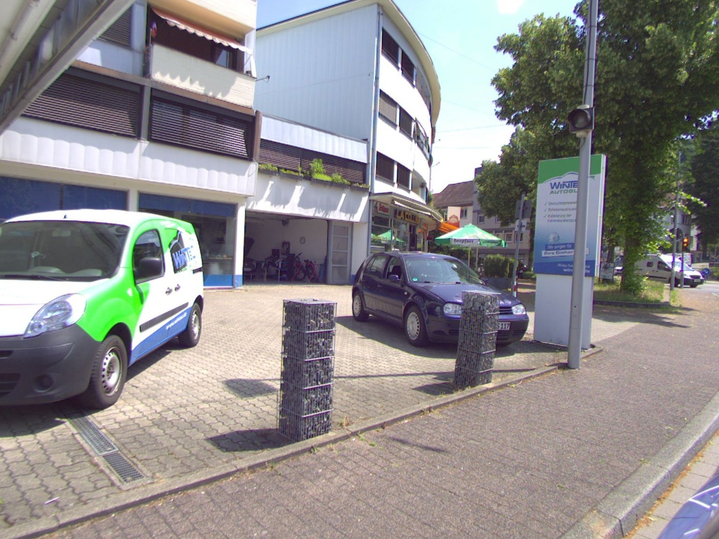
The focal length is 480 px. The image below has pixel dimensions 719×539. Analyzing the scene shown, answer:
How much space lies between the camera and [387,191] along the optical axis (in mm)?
20043

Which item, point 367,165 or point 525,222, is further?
point 367,165

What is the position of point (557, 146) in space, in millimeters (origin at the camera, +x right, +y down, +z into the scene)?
(6890, -4158, 17287)

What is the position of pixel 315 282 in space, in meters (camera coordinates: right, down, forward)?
(-1.83, 0.52, 19.49)

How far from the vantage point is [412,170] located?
26.8 meters

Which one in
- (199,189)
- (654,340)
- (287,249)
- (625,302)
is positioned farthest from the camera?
(287,249)

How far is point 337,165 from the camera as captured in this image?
19.1 meters

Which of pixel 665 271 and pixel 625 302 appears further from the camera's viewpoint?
pixel 665 271

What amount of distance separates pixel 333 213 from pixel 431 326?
1251 centimetres

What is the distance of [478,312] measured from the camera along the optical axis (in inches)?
204

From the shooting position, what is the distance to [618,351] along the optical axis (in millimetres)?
7800

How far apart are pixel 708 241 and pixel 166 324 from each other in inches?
3667

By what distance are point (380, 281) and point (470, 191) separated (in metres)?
71.9

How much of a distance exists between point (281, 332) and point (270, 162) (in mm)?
10283

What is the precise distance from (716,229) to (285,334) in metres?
95.8

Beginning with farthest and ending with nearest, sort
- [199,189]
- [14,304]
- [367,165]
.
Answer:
[367,165]
[199,189]
[14,304]

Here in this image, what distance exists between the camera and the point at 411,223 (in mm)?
27572

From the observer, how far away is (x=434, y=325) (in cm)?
706

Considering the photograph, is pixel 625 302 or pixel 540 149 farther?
pixel 540 149

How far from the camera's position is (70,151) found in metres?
11.5

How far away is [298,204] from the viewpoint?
1775 centimetres

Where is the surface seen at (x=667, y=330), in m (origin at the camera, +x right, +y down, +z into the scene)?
(6.58, 1.25, 10.87)

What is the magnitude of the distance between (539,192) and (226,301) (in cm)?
773
